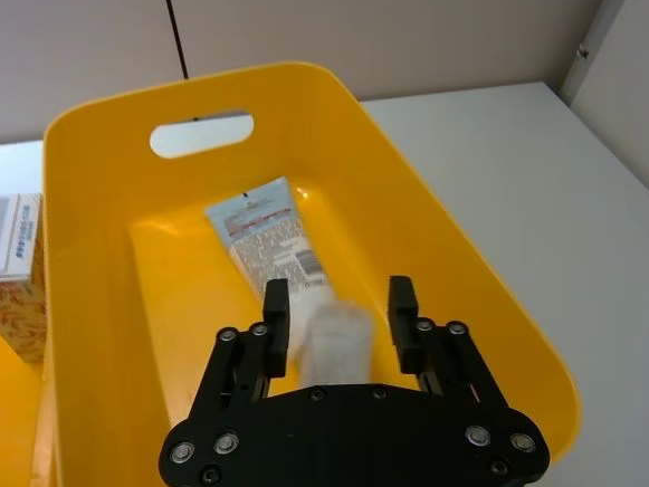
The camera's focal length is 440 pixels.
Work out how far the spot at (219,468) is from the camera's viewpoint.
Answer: 10.3 cm.
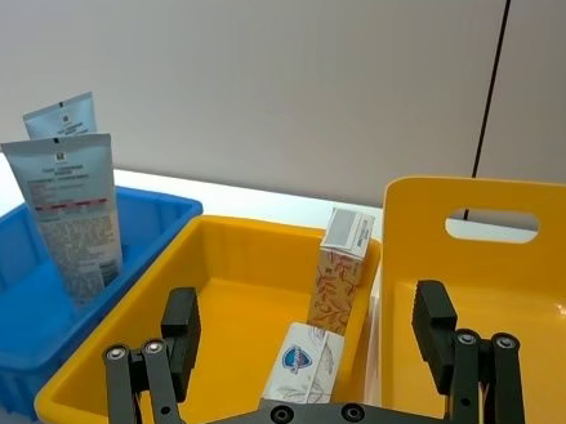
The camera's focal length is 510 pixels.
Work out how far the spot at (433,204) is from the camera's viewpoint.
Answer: 42.1 cm.
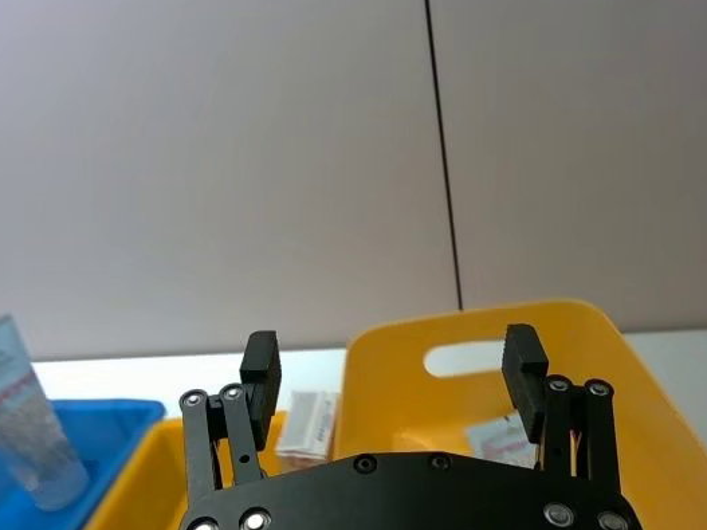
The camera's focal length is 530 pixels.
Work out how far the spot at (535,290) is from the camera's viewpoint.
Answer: 51.1 cm.
